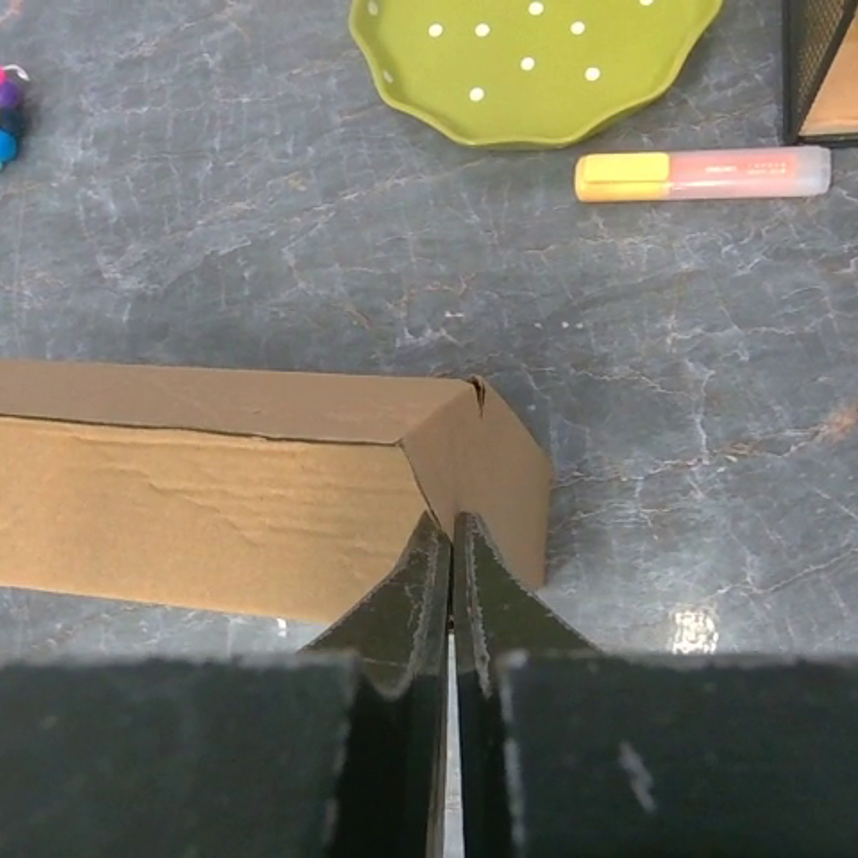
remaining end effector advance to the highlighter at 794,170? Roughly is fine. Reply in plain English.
Approximately 22 centimeters.

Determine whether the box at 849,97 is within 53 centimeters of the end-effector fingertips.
Yep

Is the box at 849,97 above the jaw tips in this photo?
Yep.

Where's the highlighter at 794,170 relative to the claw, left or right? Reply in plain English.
Hmm, right.

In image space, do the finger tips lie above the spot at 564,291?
Nope.

